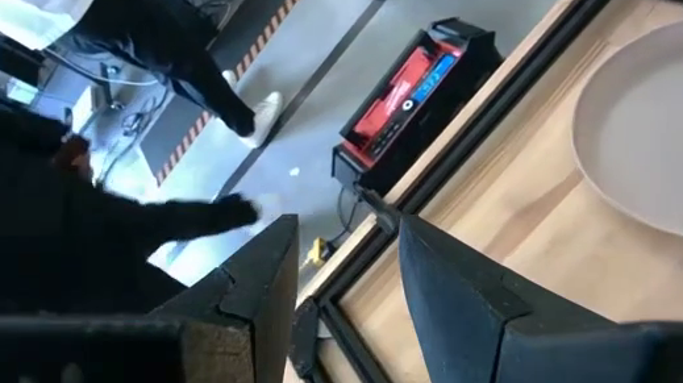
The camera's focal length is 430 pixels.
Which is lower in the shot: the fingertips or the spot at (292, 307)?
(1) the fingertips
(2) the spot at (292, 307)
2
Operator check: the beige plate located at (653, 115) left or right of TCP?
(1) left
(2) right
2
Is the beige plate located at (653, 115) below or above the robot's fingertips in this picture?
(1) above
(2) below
1
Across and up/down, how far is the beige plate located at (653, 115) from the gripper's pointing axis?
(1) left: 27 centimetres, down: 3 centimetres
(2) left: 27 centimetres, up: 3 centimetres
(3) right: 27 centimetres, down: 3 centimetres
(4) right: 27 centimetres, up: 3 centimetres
3
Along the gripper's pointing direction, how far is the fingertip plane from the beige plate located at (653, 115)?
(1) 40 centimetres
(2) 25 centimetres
2
